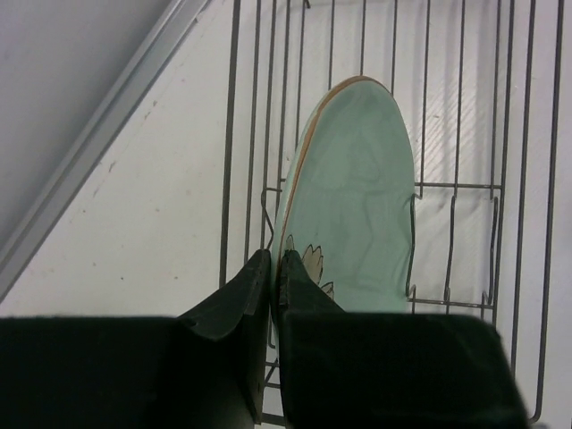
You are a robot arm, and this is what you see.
the dish rack at (456,186) or the mint-green plate at (357,197) nearer to camera

mint-green plate

the spot at (286,139) or the spot at (273,268) nearer to camera

spot at (273,268)

the spot at (486,237) or the spot at (347,95) nearer to camera

spot at (347,95)

the spot at (543,376) or the spot at (123,235) nearer to camera

spot at (543,376)

Camera distance of the spot at (332,164)? Measure in millimeters. Just the number.

190

Estimate the real-world distance between the dish rack at (456,186) and the spot at (332,164). Measure in millimeters. Just the number.

198

